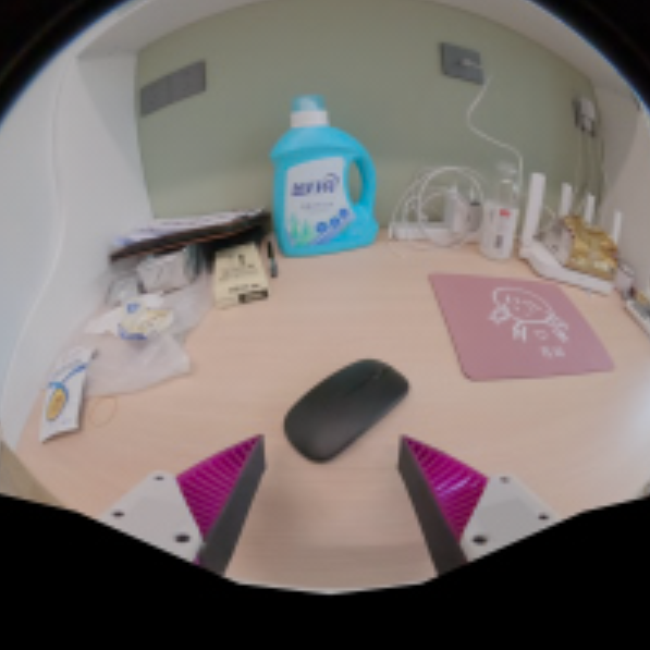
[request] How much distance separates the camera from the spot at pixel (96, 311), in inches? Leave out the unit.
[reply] 15.3
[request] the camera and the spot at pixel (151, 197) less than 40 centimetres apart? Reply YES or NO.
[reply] NO
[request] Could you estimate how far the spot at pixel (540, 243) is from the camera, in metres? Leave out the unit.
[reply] 0.447
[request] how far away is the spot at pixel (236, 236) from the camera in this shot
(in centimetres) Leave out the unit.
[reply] 50.1
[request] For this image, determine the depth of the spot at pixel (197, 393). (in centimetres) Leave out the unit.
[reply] 25.4
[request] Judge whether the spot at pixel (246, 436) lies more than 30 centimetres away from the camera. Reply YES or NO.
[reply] NO
